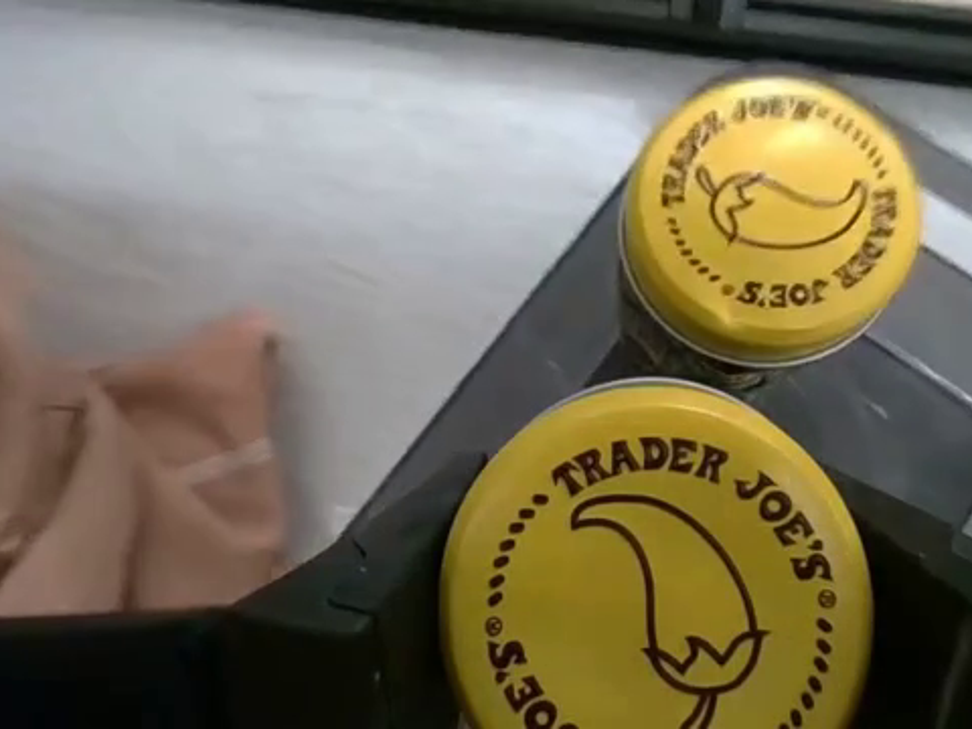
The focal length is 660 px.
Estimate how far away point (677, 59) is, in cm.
24.1
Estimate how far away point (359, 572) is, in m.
0.065
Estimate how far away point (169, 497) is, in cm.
18.8
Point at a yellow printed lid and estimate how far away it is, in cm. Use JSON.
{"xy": [659, 600], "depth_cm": 7.0}
